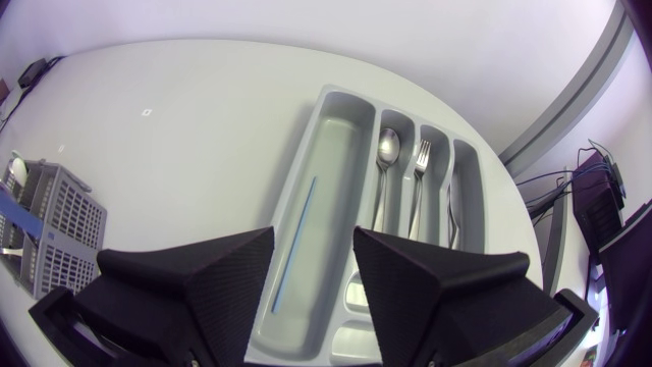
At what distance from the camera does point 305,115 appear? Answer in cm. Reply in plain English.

Along the camera's viewing axis, point 305,115 is 37 centimeters out.

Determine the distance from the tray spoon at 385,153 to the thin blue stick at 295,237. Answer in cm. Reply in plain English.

The distance from the tray spoon at 385,153 to the thin blue stick at 295,237 is 18 centimeters.

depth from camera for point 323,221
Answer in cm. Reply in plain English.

Point 323,221 is at a depth of 28 centimeters.

